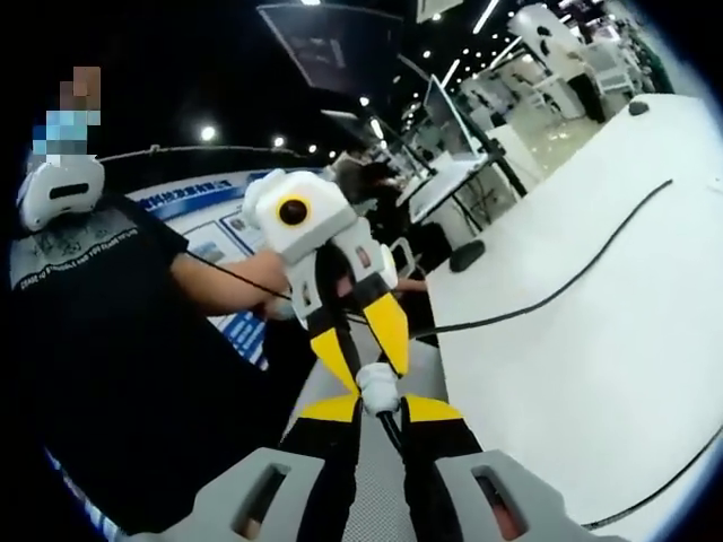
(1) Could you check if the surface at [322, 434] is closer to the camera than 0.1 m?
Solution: Yes.
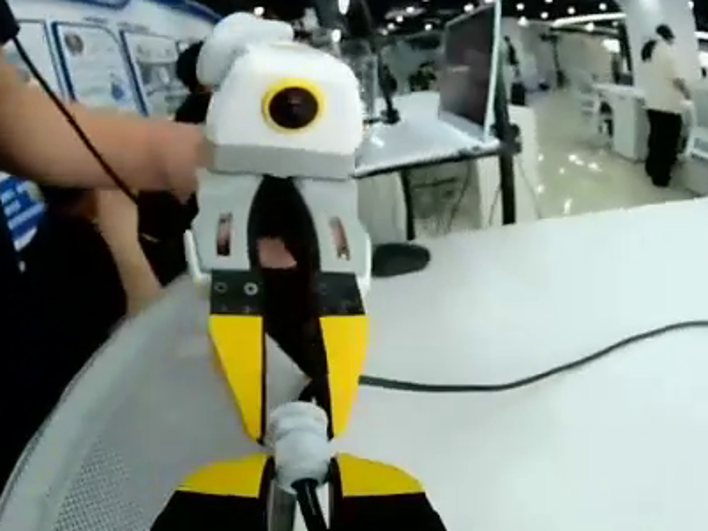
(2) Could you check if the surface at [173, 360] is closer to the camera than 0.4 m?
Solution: Yes.
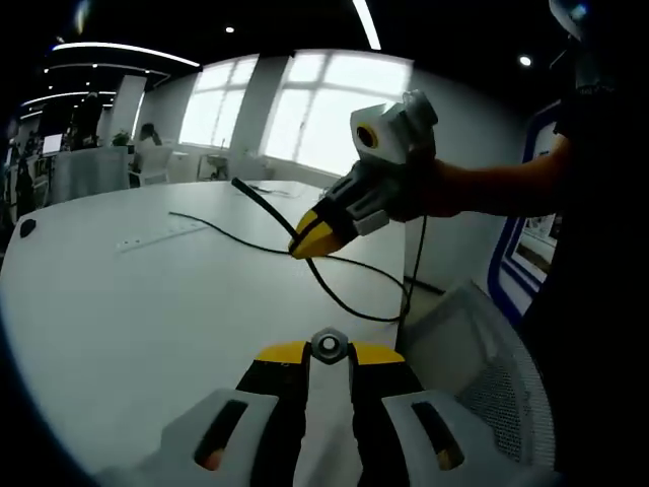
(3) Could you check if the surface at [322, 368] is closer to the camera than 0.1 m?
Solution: No.
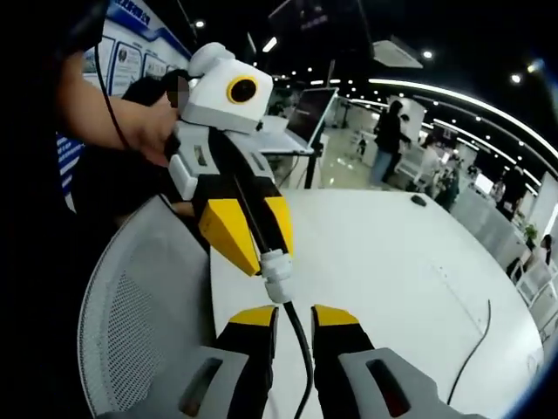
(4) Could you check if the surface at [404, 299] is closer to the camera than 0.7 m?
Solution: Yes.
